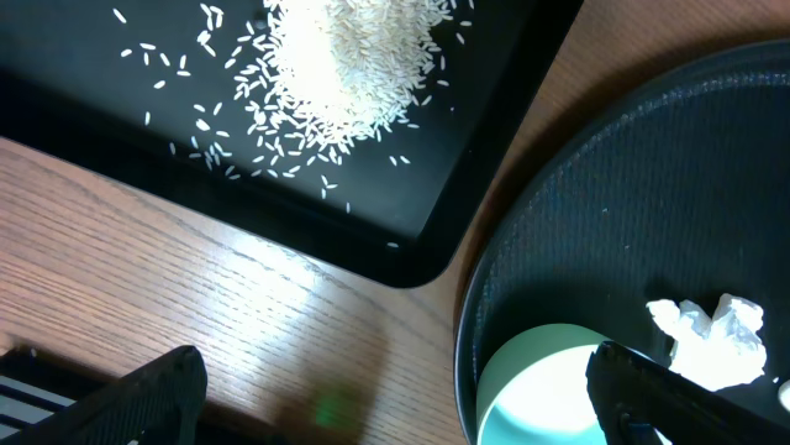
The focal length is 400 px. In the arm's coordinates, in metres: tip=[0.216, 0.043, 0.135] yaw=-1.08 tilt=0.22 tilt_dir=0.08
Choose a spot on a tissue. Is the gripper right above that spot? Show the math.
Tissue: at (720, 356)
Spot straight below the gripper: (374, 217)
Error right in the picture ≈ 0.217 m
Error up in the picture ≈ -0.086 m
Picture right, in the arm's axes = (cos(yaw), sin(yaw)) = (cos(-1.08), sin(-1.08)) = (0.471, -0.882)
Picture up, in the arm's axes = (-sin(yaw), cos(yaw)) = (0.882, 0.471)
Move = error right × picture right + error up × picture up = 0.217 × (0.471, -0.882) + (-0.086) × (0.882, 0.471) = (0.026, -0.232) m
Goal = tip + move = (0.216, 0.043) + (0.026, -0.232) = (0.242, -0.189) m
Distance to move = √(0.026² + (-0.232)²) = 0.233 m
Lined up (within 0.02 m)? 0.233 ≥ 0.02, so no
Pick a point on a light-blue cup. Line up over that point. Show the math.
Light-blue cup: at (536, 412)
Spot straight below the gripper: (374, 217)
Error right in the picture ≈ 0.109 m
Error up in the picture ≈ -0.135 m
Picture right, in the arm's axes = (cos(yaw), sin(yaw)) = (cos(-1.08), sin(-1.08)) = (0.471, -0.882)
Picture up, in the arm's axes = (-sin(yaw), cos(yaw)) = (0.882, 0.471)
Move = error right × picture right + error up × picture up = 0.109 × (0.471, -0.882) + (-0.135) × (0.882, 0.471) = (-0.068, -0.160) m
Goal = tip + move = (0.216, 0.043) + (-0.068, -0.160) = (0.148, -0.117) m
Distance to move = √((-0.068)² + (-0.160)²) = 0.174 m
Lined up before moving (within 0.02 m)? 0.174 ≥ 0.02, so no
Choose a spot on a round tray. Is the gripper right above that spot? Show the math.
Round tray: at (648, 218)
Spot straight below the gripper: (374, 217)
Error right in the picture ≈ 0.170 m
Error up in the picture ≈ -0.001 m
Picture right, in the arm's axes = (cos(yaw), sin(yaw)) = (cos(-1.08), sin(-1.08)) = (0.471, -0.882)
Picture up, in the arm's axes = (-sin(yaw), cos(yaw)) = (0.882, 0.471)
Move = error right × picture right + error up × picture up = 0.170 × (0.471, -0.882) + (-0.001) × (0.882, 0.471) = (0.079, -0.150) m
Goal = tip + move = (0.216, 0.043) + (0.079, -0.150) = (0.295, -0.107) m
Distance to move = √(0.079² + (-0.150)²) = 0.170 m
Lined up (within 0.02 m)? 0.170 ≥ 0.02, so no
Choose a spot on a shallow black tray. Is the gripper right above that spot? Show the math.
Shallow black tray: at (78, 93)
Spot straight below the gripper: (374, 217)
Error right in the picture ≈ -0.153 m
Error up in the picture ≈ 0.068 m
Picture right, in the arm's axes = (cos(yaw), sin(yaw)) = (cos(-1.08), sin(-1.08)) = (0.471, -0.882)
Picture up, in the arm's axes = (-sin(yaw), cos(yaw)) = (0.882, 0.471)
Move = error right × picture right + error up × picture up = -0.153 × (0.471, -0.882) + 0.068 × (0.882, 0.471) = (-0.012, 0.167) m
Goal = tip + move = (0.216, 0.043) + (-0.012, 0.167) = (0.204, 0.210) m
Distance to move = √((-0.012)² + 0.167²) = 0.167 m
Lined up (within 0.02 m)? 0.167 ≥ 0.02, so no
